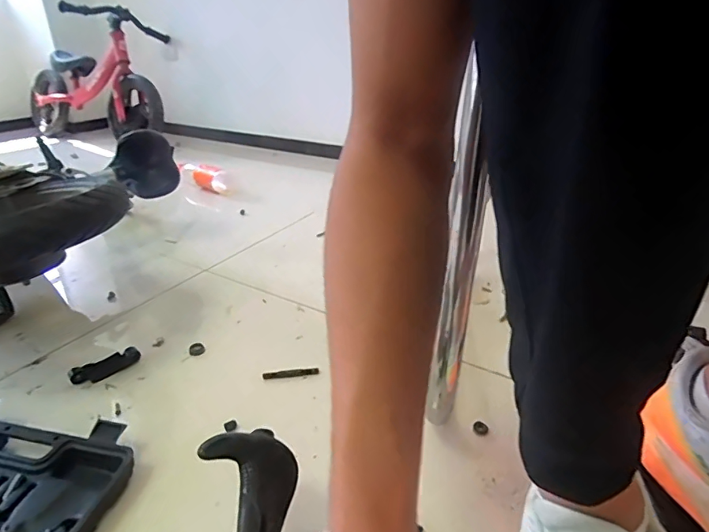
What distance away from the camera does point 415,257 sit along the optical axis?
0.262m

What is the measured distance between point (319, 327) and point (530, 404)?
490mm

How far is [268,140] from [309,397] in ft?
4.429

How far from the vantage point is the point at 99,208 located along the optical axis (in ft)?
1.719

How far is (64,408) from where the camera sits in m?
0.545

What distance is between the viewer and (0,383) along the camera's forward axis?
22.83 inches

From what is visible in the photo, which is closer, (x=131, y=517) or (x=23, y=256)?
(x=131, y=517)

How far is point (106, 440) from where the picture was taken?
46.2 centimetres

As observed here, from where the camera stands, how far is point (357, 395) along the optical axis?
246mm

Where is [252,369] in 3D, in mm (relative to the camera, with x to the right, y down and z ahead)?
(-135, 135, 606)

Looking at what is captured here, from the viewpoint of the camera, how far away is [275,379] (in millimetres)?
587

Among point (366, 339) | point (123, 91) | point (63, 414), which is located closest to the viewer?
point (366, 339)

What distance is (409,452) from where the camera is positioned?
0.250 m

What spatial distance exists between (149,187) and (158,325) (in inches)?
13.76

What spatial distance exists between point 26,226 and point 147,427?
251 mm

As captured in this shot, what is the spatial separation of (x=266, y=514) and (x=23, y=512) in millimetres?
239

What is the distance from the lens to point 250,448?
381 mm

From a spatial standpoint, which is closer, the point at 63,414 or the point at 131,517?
the point at 131,517

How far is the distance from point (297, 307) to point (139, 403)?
0.264 m

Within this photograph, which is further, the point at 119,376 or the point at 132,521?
the point at 119,376

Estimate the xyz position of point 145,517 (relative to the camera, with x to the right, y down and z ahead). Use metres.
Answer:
(-0.191, 0.229, 0.426)

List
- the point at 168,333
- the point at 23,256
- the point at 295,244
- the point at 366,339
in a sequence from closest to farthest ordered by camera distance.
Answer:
the point at 366,339
the point at 23,256
the point at 168,333
the point at 295,244

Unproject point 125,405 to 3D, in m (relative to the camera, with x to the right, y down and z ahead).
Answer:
(-0.273, 0.165, 0.548)
